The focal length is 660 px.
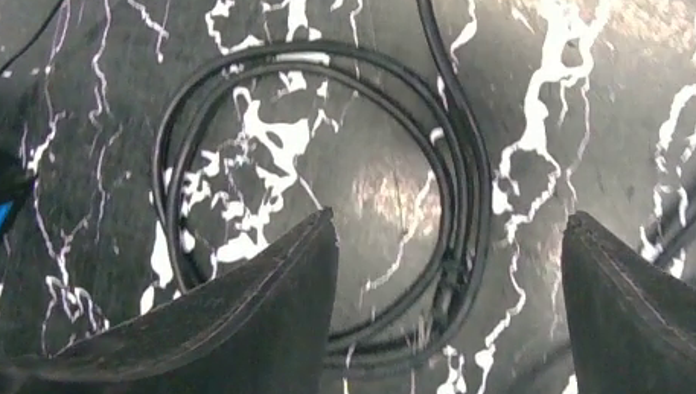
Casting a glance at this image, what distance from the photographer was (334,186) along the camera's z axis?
0.275 m

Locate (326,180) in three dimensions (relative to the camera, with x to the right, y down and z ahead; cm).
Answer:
(-0.8, -0.7, 27.5)

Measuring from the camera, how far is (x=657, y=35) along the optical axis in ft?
0.764

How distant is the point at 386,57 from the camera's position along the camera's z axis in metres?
0.255

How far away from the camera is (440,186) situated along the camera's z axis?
26.5cm

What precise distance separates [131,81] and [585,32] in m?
0.182

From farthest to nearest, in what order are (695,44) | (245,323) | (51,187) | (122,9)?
(51,187), (122,9), (695,44), (245,323)

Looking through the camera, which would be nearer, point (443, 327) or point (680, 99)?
point (680, 99)

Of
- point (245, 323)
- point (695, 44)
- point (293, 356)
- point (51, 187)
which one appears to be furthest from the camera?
point (51, 187)

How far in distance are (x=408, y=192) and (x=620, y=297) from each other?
0.179 m

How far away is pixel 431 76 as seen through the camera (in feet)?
0.839

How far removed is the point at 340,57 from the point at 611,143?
4.43 inches

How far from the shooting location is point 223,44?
0.884 ft

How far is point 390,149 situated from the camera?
0.266 meters

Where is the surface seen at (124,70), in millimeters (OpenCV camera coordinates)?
(-89, -52, 281)

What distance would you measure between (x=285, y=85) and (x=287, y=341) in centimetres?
17.4

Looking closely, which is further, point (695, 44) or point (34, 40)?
point (34, 40)

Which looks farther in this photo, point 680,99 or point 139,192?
point 139,192

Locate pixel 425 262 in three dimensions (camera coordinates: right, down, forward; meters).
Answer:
(0.033, 0.027, 0.275)

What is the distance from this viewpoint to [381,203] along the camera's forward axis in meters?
0.272

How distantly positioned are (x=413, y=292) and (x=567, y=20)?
0.127m

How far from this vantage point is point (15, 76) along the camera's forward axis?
0.954ft

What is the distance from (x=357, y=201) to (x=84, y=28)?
130 mm
